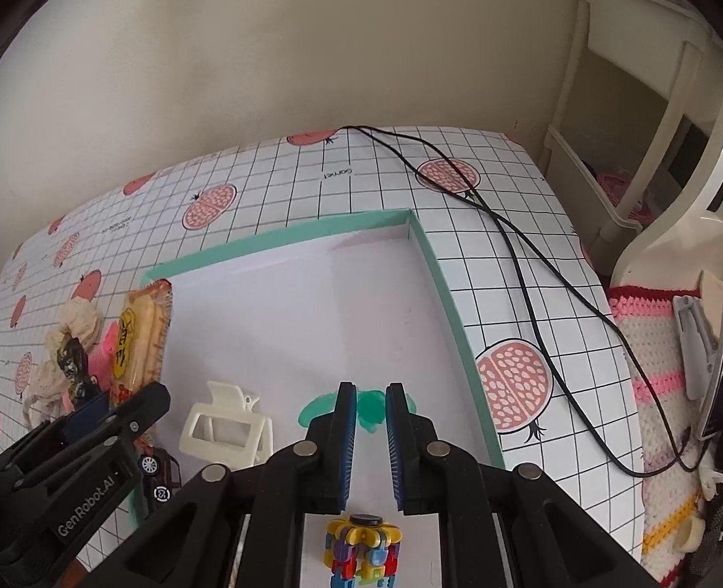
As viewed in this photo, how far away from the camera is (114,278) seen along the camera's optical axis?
25.5 centimetres

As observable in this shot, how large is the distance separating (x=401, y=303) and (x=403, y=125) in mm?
328

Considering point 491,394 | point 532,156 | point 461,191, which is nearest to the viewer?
point 491,394

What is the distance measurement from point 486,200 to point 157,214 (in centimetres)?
37.9

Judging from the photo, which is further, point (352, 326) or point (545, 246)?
point (545, 246)

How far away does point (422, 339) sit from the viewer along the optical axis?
0.638 ft

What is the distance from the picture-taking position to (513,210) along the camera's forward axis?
25.9cm

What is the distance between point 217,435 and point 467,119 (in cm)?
48.8

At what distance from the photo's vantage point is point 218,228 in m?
0.27

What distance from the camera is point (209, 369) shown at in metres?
0.19

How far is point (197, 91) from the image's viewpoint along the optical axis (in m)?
0.32

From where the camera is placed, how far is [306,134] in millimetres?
347

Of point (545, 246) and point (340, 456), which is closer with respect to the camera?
point (340, 456)

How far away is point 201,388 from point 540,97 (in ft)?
1.81

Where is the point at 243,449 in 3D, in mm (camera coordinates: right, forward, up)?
(-63, 134, -81)

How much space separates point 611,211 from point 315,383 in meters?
0.36

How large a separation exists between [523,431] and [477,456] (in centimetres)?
3.7

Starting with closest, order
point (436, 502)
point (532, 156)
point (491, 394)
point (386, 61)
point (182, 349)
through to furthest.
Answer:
point (436, 502) < point (491, 394) < point (182, 349) < point (386, 61) < point (532, 156)

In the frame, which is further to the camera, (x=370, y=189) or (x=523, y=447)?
(x=370, y=189)

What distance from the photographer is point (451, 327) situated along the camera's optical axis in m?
0.18

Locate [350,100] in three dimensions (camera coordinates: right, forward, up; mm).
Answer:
(-17, 367, 280)

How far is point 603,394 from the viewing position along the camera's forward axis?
0.16 meters

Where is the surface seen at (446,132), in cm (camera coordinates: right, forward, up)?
(10.7, 33.5, 21.0)
